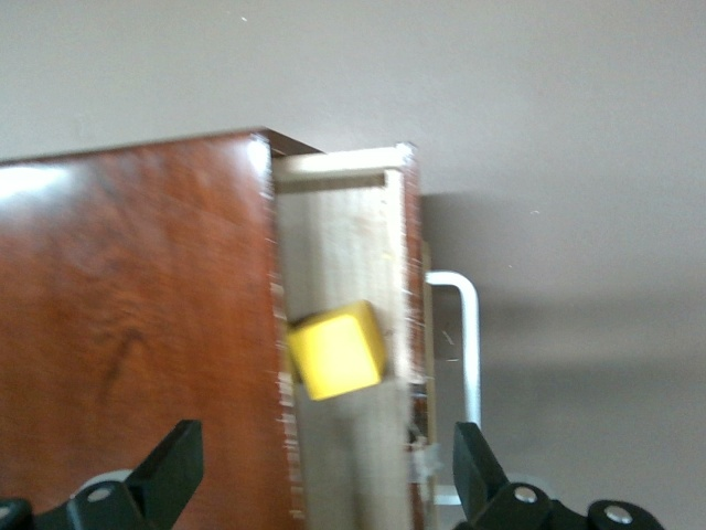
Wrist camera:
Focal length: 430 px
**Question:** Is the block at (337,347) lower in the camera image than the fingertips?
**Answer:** no

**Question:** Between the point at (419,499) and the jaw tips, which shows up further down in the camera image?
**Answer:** the point at (419,499)

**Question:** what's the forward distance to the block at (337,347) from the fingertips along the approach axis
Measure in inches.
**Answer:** 4.3 inches

